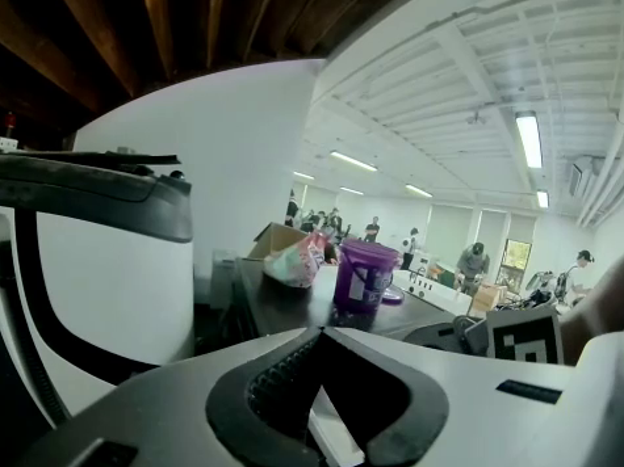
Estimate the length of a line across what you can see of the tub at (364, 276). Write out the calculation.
Real span ≈ 14.6 cm
Opposite edges: (336, 273), (391, 282)
Apparent span = √((391 - 336)² + (282 - 273)²) = 56 px
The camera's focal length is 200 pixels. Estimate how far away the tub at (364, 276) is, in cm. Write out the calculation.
Distance from the camera = focal length · real span / apparent span = 200 · 14.6 / 56 = 52.1 cm
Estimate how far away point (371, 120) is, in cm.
271.3
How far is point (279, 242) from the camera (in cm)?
131.0
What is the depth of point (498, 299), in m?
3.246
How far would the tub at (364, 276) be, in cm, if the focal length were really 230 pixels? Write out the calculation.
Distance from the camera = focal length · real span / apparent span = 230 · 14.6 / 56 = 60.0 cm
